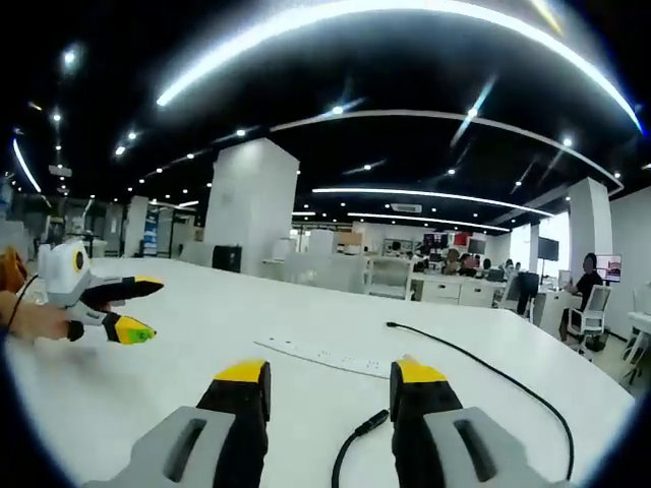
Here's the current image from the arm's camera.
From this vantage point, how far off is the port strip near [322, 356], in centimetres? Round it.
34 centimetres.

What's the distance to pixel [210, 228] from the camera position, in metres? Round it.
3.00 metres.

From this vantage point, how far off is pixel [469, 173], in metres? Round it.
3.58 metres.

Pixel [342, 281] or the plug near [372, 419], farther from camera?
Pixel [342, 281].

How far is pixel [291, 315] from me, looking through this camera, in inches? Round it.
22 inches.

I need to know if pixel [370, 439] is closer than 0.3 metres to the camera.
Yep.

